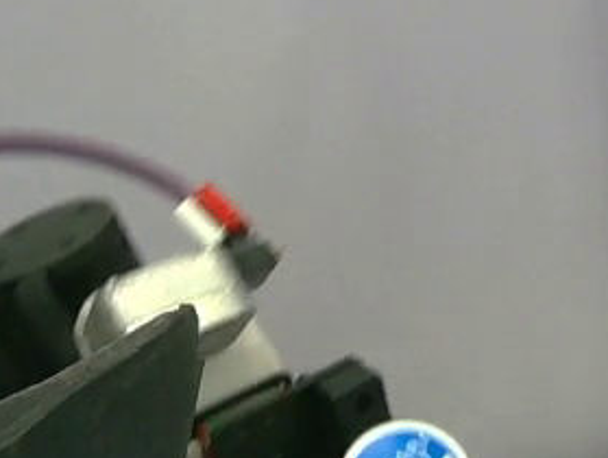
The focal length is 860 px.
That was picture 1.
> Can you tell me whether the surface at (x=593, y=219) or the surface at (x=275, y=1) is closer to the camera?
the surface at (x=275, y=1)
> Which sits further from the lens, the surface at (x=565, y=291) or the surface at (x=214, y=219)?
the surface at (x=565, y=291)
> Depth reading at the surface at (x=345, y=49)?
63.4 centimeters
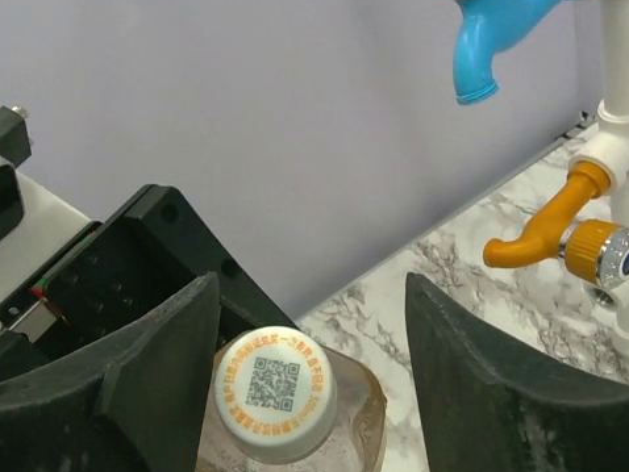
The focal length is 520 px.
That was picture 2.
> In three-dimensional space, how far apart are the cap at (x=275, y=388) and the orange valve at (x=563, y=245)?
24.9 centimeters
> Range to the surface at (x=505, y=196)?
75.6 centimeters
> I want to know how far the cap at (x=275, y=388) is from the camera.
12.3 centimeters
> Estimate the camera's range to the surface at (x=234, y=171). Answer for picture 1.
65.9 centimeters
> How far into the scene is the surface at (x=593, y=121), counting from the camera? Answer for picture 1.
69.1 centimeters
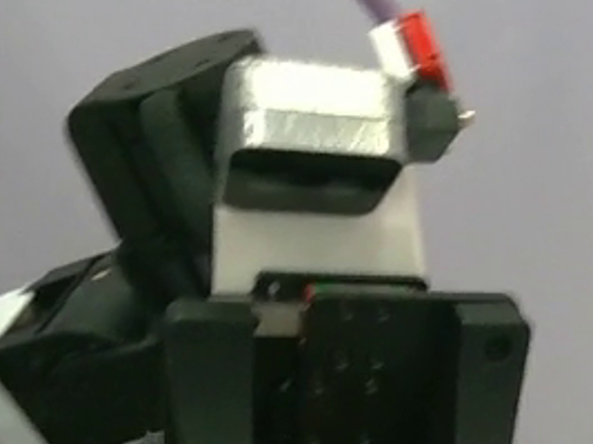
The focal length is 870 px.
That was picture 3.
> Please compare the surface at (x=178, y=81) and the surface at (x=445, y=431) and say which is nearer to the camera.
the surface at (x=445, y=431)
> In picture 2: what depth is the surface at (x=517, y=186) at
76.0 centimeters
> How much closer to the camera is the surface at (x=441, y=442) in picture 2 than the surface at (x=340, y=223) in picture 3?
14.3 centimeters
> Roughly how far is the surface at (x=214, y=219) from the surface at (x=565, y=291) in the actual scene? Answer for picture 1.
54.4 centimeters
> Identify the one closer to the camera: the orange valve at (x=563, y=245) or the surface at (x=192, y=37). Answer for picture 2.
the orange valve at (x=563, y=245)
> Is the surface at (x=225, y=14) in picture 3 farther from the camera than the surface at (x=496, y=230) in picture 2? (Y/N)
N
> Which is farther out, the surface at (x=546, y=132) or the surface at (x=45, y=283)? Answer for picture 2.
the surface at (x=546, y=132)
